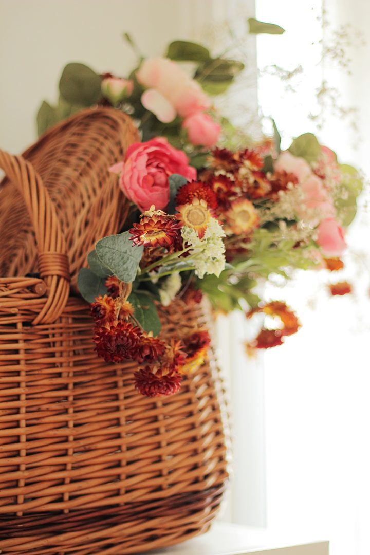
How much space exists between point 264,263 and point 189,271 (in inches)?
4.0

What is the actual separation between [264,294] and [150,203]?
0.56 meters

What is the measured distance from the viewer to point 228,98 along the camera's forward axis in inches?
41.8

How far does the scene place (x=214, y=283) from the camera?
70 centimetres

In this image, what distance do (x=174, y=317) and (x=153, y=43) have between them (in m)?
0.87

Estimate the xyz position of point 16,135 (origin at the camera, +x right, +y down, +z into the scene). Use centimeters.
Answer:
(-34, -29, 112)

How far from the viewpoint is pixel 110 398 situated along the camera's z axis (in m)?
0.58

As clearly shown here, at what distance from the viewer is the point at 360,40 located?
2.74ft

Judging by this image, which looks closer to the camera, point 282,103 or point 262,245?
point 262,245

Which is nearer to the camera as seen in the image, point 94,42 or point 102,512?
point 102,512

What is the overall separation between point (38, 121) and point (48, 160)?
18 cm

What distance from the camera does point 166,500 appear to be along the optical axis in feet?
1.98

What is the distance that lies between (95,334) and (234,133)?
0.49 m

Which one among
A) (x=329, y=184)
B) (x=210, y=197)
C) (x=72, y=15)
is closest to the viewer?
(x=210, y=197)

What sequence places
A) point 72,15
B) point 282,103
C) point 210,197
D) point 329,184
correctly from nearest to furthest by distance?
1. point 210,197
2. point 329,184
3. point 282,103
4. point 72,15

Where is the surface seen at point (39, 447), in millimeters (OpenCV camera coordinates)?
(-143, 167, 541)

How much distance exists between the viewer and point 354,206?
0.76 meters

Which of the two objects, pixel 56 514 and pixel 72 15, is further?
pixel 72 15

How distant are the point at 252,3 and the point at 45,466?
3.20 feet

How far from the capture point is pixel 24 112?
3.69 feet

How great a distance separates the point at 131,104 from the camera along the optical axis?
0.87 metres

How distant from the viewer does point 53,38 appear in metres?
1.17

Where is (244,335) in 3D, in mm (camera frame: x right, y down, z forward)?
(127, 122, 1162)
